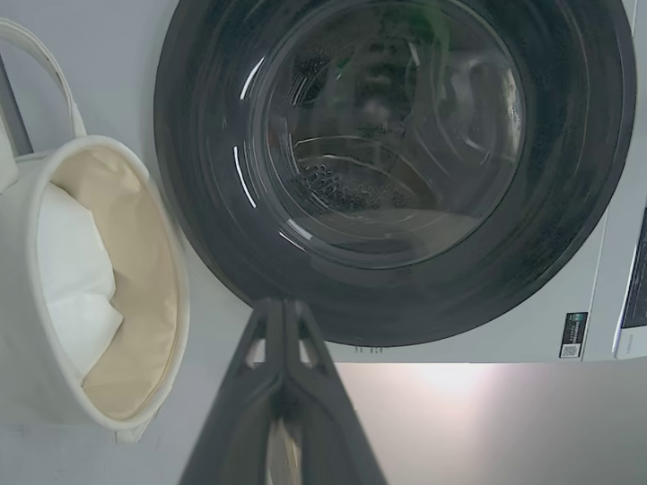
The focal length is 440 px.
**What distance separates the point at (33,384) from the camera? Report lengths in cm. Just the number.**
36.1

**checking depth order, the point at (549,94) or the point at (82,305) nearer the camera?**
point at (549,94)

**Find the depth of the point at (100,314). Report lengths in cm. Just the number.**
56.1

**Give the depth of the point at (79,283) relative to the camera. Report lengths in cm. Just the number.**
53.4

**Please report the distance between the lens and the point at (438,289). Report lengths in cm. Just the number.**
52.3

**How much distance separates the camera from the point at (462,244)? Report lengths in cm. Just the number.**
50.9

**Could you work out the distance between the point at (462,244) and the point at (549,94)? Report lengths in cm. Just the number.**
17.2

